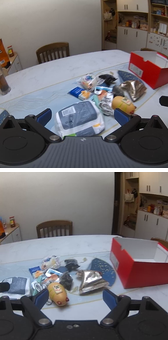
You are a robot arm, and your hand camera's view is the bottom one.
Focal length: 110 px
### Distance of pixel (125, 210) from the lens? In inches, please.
About 115.5 in.

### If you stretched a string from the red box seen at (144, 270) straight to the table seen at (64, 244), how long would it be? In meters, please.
About 0.489 m.

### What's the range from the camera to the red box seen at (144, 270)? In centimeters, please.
About 30.1 cm.

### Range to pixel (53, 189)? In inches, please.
About 43.4 in.

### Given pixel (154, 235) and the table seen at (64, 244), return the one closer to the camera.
The table seen at (64, 244).

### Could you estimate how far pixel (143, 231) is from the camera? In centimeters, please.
About 228.3 cm.

